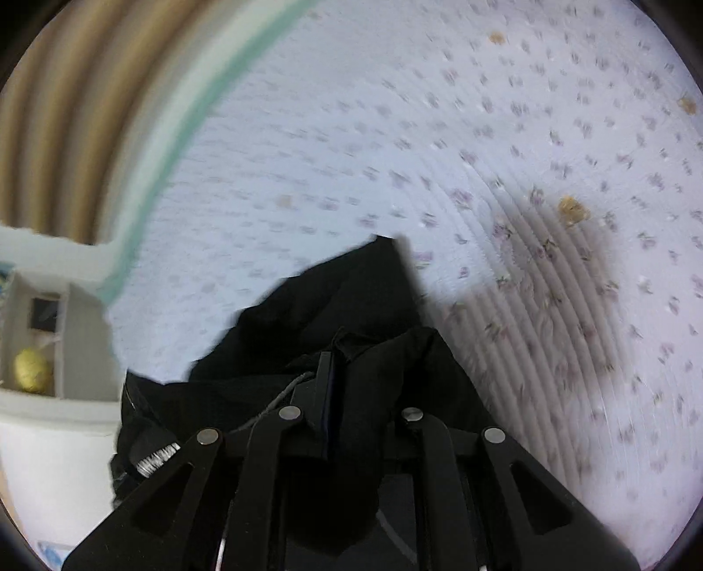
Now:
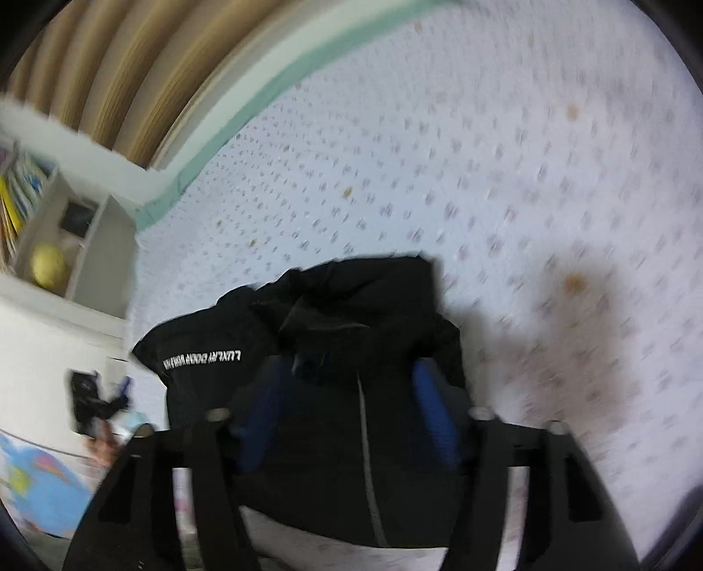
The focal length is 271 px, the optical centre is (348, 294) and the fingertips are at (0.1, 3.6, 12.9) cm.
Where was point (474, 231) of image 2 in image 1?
[433, 191]
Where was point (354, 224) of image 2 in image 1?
[302, 231]
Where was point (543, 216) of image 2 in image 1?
[506, 148]
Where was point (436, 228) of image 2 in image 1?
[389, 203]
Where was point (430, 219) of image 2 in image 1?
[380, 196]
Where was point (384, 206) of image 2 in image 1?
[327, 201]
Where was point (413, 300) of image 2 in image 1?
[385, 291]
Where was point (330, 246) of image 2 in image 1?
[284, 263]
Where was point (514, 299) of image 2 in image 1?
[506, 251]
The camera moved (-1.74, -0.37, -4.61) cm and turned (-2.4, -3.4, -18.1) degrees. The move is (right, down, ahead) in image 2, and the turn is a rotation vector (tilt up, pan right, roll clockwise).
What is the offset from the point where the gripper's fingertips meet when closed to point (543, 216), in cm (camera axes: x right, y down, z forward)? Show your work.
Same point in image 1: (506, 148)
Lens distortion: too large to triangulate
Depth ≈ 20.9 cm
Right of the camera ≈ 19.3 cm
Down from the camera ≈ -7.8 cm
Offset = (right, down, depth) - fingertips = (19.3, -7.8, 20.9) - (0.1, 3.6, 12.9) = (19.2, -11.4, 8.0) cm
Is that point where the fingertips would close? no
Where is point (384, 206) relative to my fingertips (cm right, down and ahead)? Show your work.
Same point in image 1: (327, 201)
Lens distortion: small
With the camera's turn undone = (327, 201) rotated by (2.4, 3.4, 18.1) degrees = (375, 189)
Shift in y = 189 - 206 = -17 px
Pixels from centre = 189 - 294 = -105 px
Depth = (focal length · move down - pixels from centre · move ahead) / shift = (271 · (-0.37) - (-105) · (-4.61)) / (-17) = (-100.27 - 484.05) / (-17) = -584.32 / (-17) = 34.4 cm
Right of the camera ≈ 4.8 cm
Down from the camera ≈ -11.7 cm
Offset = (right, down, depth) - fingertips = (4.8, -11.7, 34.4) - (0.1, 3.6, 12.9) = (4.7, -15.3, 21.5) cm
Is that point where the fingertips would close? no
